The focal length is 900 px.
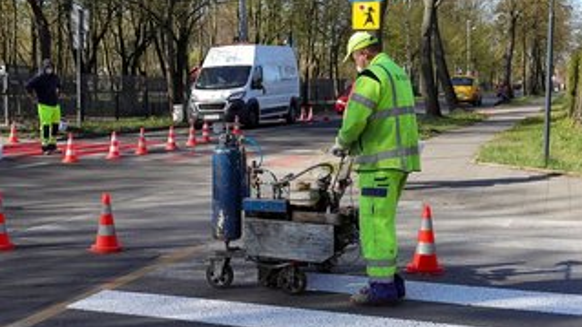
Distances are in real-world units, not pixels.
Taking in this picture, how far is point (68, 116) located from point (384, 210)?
1236 inches

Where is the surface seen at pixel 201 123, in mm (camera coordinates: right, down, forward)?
(-2958, -1325, 29487)

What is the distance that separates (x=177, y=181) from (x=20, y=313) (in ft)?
28.9

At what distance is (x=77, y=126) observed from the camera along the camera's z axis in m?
28.4

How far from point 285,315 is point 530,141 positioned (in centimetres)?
1658

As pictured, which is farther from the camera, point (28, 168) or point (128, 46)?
point (128, 46)

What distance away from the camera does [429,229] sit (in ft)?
26.4

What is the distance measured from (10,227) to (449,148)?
12.9 metres

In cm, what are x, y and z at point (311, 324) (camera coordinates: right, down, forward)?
(14, 112, 631)

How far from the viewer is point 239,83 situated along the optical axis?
29356 millimetres

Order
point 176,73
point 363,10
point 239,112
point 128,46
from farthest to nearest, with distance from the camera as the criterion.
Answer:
point 128,46 > point 176,73 > point 239,112 > point 363,10

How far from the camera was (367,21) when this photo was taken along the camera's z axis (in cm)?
1305

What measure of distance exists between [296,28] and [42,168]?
3784 cm

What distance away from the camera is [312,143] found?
23.2 meters

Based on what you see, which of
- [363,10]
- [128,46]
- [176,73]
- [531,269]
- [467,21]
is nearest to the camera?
[531,269]

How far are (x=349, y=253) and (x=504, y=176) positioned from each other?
716 cm

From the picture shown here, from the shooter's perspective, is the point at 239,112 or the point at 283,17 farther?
the point at 283,17

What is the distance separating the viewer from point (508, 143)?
2164 cm

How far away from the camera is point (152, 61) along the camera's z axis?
240 feet

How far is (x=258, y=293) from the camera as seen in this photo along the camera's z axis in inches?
284

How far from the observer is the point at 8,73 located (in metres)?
35.8

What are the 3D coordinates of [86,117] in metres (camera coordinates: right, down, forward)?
(-8.44, -1.88, 36.63)

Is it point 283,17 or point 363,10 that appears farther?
point 283,17
